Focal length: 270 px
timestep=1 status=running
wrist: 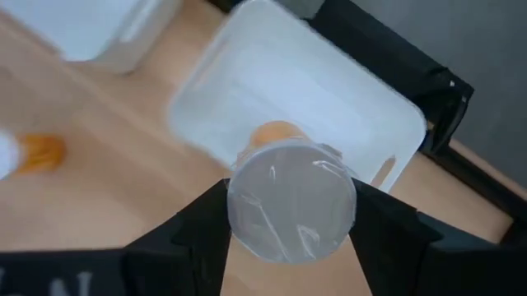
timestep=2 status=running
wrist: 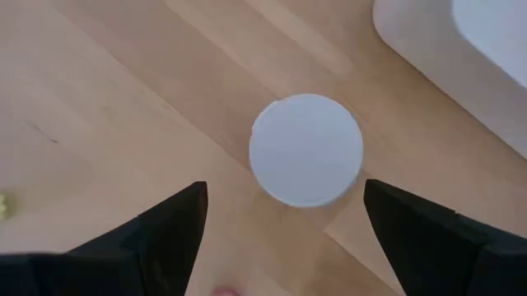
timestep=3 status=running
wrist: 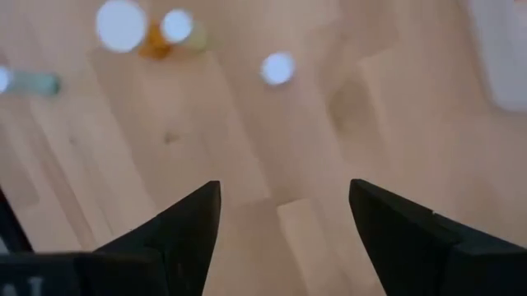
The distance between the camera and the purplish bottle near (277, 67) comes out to 9.1 inches.
